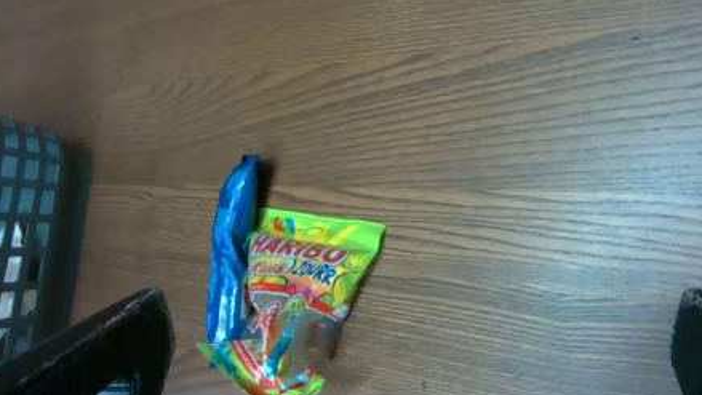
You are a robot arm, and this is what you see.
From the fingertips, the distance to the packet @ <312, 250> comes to 0.36 m.
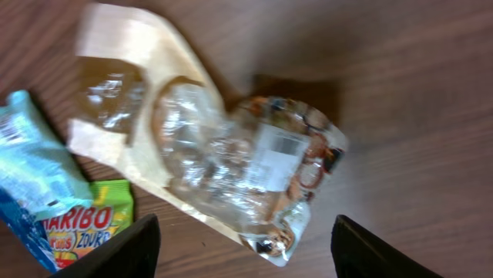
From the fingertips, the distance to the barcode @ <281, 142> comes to 0.09 m.
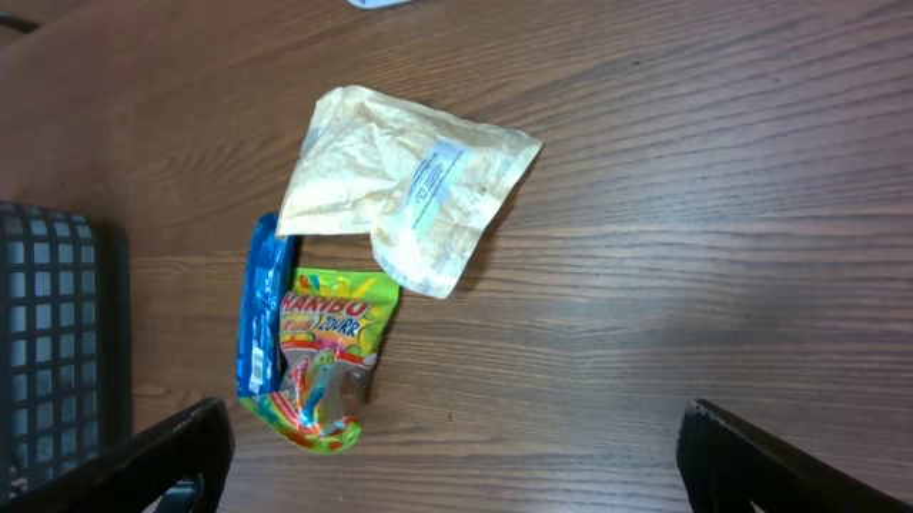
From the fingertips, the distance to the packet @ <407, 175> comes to 0.29 m.
